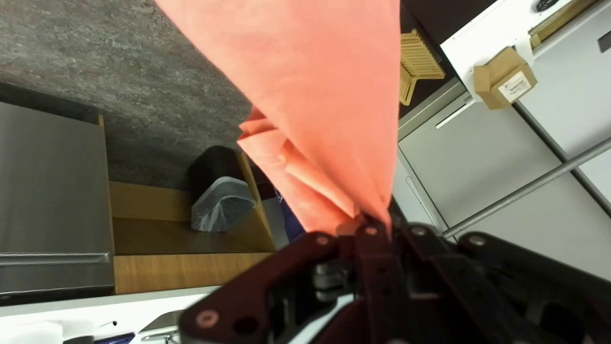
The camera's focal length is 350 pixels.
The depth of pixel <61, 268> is 110 centimetres.
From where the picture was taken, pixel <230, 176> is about 200 centimetres away.
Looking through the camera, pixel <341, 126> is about 18 centimetres away.
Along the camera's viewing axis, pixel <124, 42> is 137 centimetres out.
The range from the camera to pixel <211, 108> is 181 centimetres.
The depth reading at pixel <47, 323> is 104 centimetres.
